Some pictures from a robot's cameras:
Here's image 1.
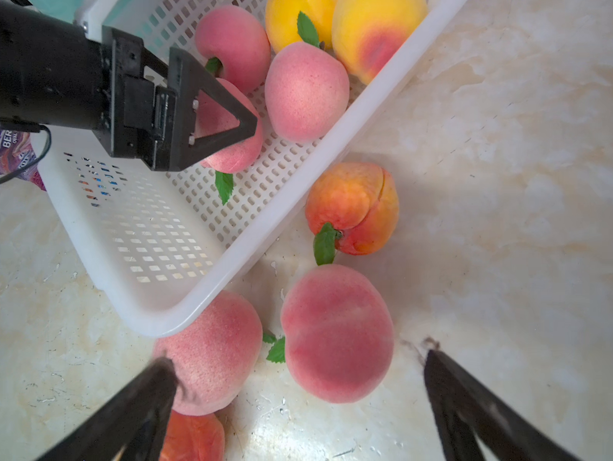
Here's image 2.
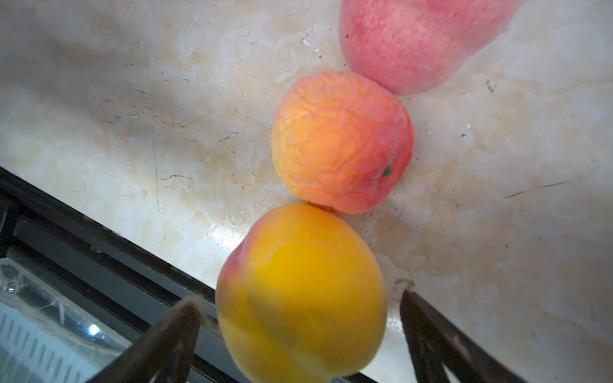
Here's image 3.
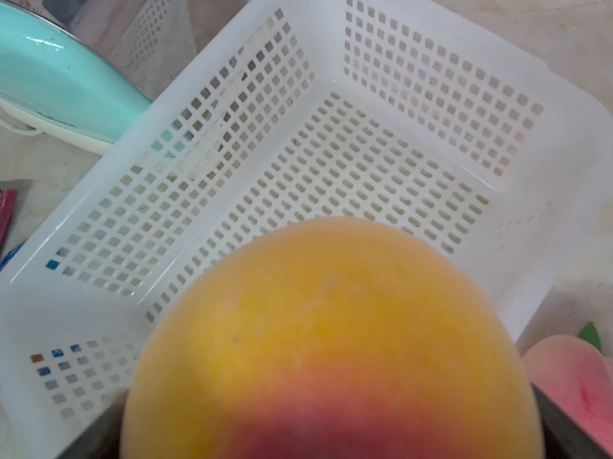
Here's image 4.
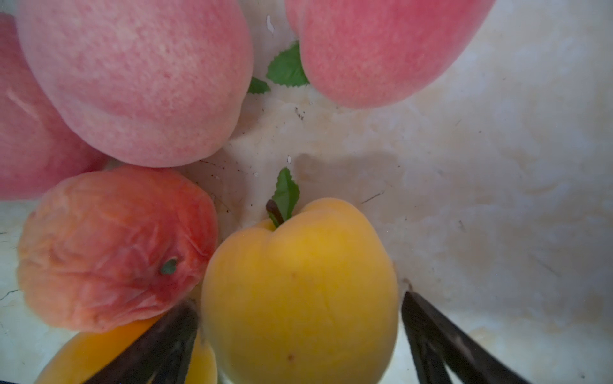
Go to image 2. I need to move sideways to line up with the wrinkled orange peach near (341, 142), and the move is 1.7 cm to the right.
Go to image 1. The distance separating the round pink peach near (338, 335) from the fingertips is 6.5 cm.
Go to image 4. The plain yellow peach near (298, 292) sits 7.2 cm from the camera.
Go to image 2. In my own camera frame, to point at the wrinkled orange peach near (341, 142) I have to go up.
